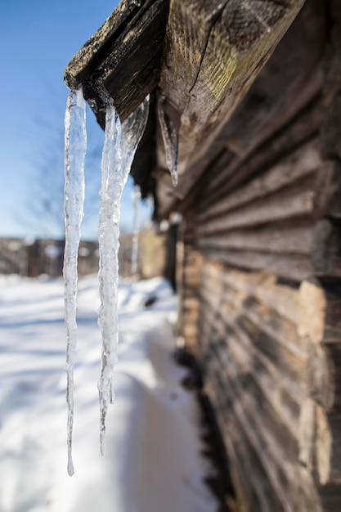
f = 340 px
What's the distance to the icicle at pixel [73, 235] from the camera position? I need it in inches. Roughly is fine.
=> 21 in
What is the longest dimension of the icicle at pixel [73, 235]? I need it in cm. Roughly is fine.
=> 60 cm
